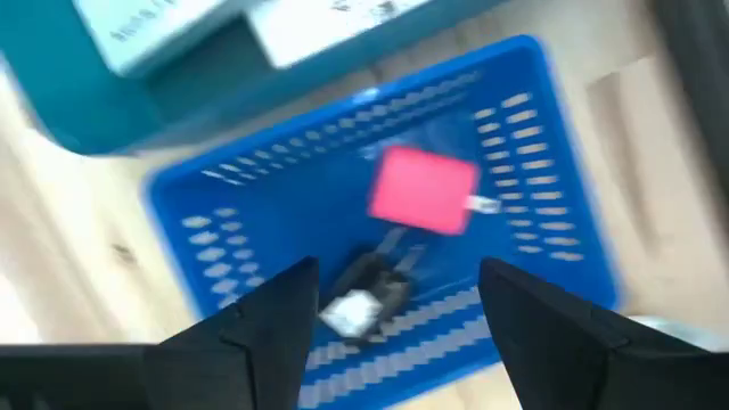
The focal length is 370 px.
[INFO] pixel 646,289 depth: 20.9 centimetres
